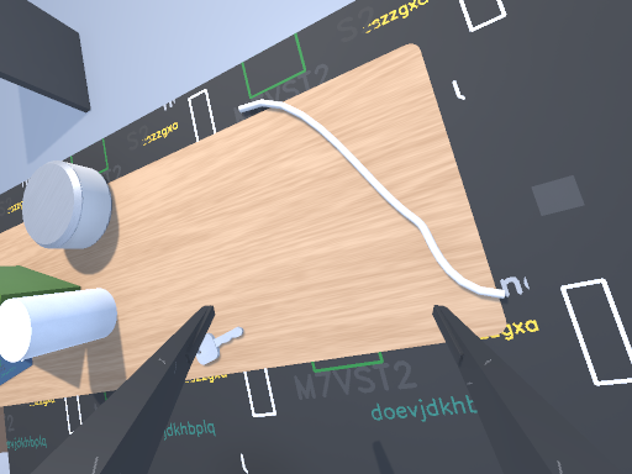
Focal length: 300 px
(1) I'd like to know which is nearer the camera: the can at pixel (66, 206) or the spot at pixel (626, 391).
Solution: The spot at pixel (626, 391) is nearer.
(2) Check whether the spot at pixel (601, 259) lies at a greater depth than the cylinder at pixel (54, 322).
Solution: nope
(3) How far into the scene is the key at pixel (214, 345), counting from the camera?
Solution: It's 24.7 cm away.
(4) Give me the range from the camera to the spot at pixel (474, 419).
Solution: I'd estimate 18.4 cm.
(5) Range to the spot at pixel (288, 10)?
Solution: It's about 101.9 cm away.
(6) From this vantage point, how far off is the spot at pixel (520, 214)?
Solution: Somewhere near 18.1 cm.
